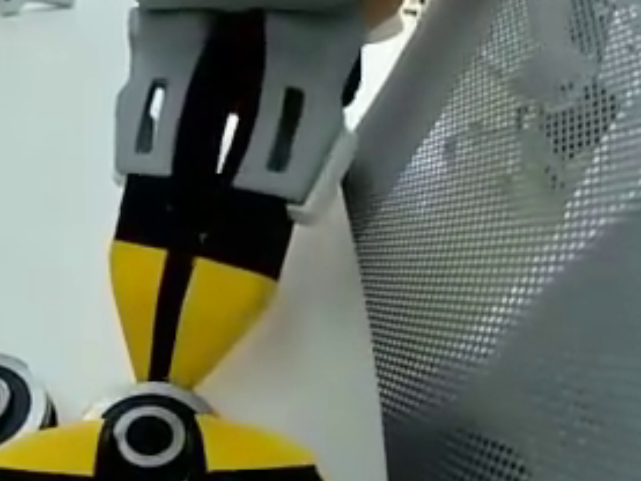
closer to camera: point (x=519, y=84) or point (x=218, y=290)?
Point (x=218, y=290) sits closer.
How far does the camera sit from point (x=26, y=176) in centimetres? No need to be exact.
24 centimeters from the camera.
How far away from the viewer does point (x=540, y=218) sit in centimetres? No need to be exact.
Roughly 19 centimeters from the viewpoint.
